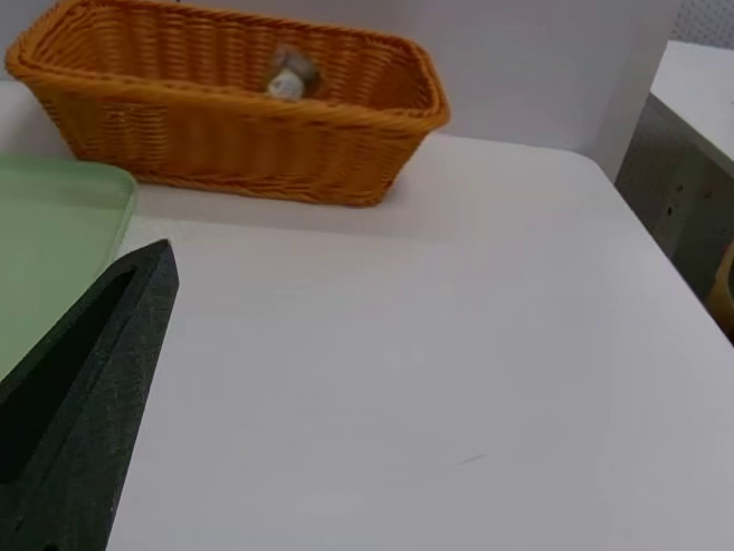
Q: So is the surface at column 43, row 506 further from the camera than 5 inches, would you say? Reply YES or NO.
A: NO.
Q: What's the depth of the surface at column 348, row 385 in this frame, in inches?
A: Approx. 15.0 inches.
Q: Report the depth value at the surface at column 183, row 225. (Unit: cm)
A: Approx. 48.3 centimetres.
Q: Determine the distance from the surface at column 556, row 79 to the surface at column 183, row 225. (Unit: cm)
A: Approx. 38.0 centimetres.
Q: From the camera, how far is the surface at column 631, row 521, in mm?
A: Approx. 331 millimetres.
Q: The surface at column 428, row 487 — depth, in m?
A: Approx. 0.330 metres.
